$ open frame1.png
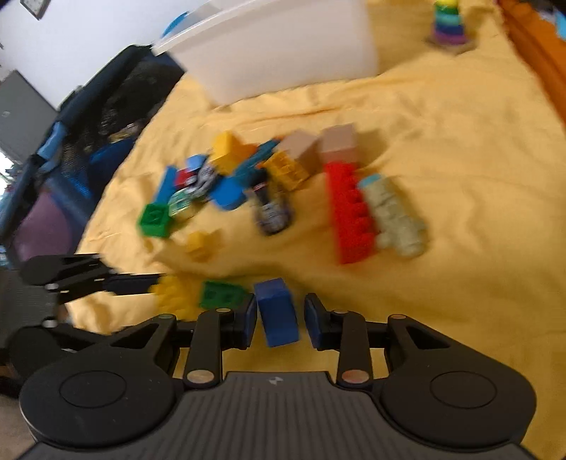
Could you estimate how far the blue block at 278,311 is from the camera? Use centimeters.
approximately 13.2 centimetres
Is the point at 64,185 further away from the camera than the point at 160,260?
yes
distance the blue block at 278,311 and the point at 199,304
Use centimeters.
approximately 8.5 centimetres
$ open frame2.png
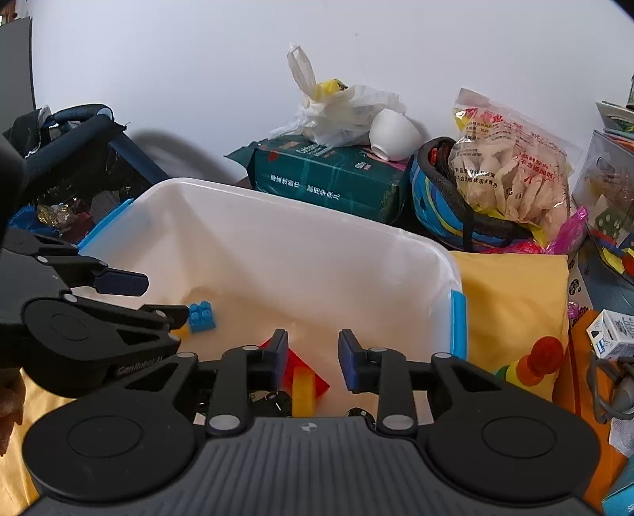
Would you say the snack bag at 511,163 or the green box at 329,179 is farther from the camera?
the green box
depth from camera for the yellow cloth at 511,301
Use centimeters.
approximately 28.7 centimetres
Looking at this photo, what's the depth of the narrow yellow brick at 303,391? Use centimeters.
approximately 22.9 centimetres
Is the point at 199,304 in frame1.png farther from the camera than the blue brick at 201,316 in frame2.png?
no
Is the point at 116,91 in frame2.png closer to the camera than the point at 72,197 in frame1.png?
no
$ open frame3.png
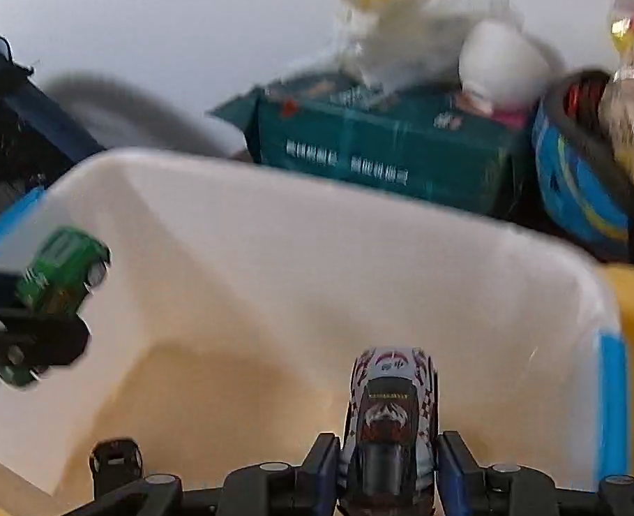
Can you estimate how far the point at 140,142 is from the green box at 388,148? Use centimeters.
approximately 61.0 centimetres
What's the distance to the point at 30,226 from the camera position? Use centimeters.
approximately 22.2 centimetres
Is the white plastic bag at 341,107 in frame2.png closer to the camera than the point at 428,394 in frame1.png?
no
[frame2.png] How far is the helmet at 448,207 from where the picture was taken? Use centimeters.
approximately 38.0 centimetres
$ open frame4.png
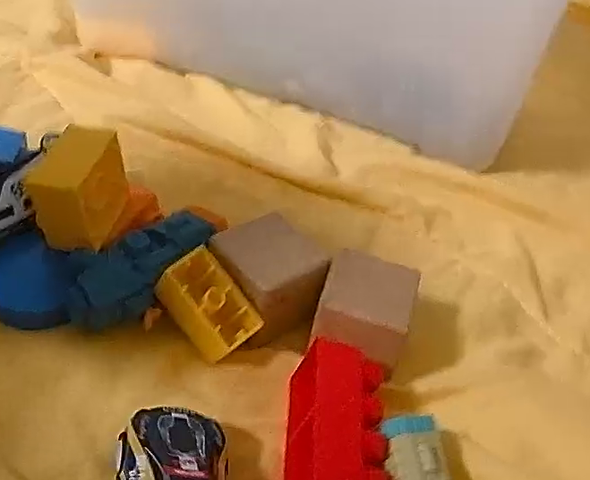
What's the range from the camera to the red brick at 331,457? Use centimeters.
approximately 16.1 centimetres
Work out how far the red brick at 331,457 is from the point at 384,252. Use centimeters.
approximately 10.7 centimetres
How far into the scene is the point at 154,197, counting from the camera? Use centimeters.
approximately 23.5 centimetres
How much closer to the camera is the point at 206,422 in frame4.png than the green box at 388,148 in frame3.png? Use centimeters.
30.6 centimetres
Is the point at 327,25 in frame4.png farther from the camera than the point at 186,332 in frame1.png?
yes
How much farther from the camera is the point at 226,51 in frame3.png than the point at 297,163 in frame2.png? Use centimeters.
25.6 centimetres
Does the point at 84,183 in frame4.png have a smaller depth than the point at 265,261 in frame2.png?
yes
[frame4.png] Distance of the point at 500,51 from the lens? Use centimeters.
approximately 26.9 centimetres
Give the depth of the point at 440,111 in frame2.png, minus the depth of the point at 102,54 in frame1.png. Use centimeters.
-34.2 centimetres
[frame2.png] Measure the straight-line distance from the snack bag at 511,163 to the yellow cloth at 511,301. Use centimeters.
approximately 19.7 centimetres
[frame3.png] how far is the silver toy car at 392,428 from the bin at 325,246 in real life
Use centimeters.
approximately 12.4 centimetres
